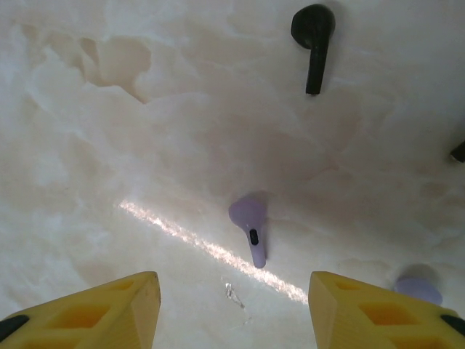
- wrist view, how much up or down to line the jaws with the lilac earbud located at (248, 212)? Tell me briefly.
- Looks like 4 millimetres up.
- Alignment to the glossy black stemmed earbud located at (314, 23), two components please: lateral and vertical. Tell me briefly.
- It needs 30 millimetres right and 78 millimetres up.
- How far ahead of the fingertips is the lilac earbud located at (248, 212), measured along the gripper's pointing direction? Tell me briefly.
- 38 millimetres.
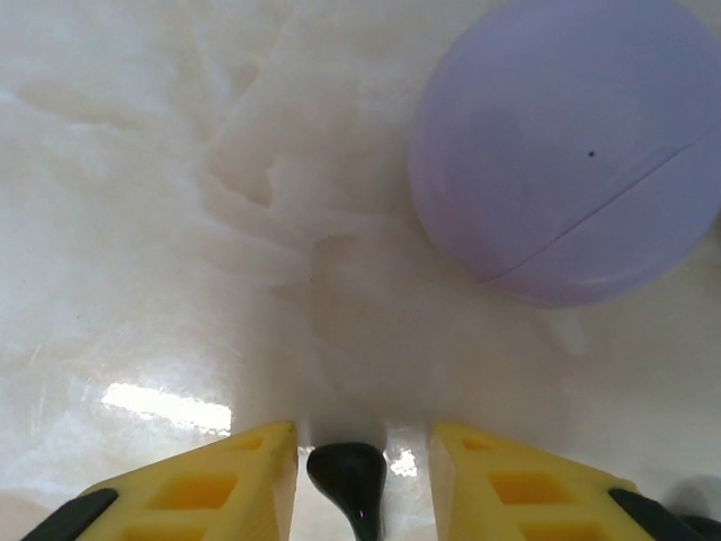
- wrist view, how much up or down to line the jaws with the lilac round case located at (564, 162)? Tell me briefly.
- Looks like 59 millimetres up.
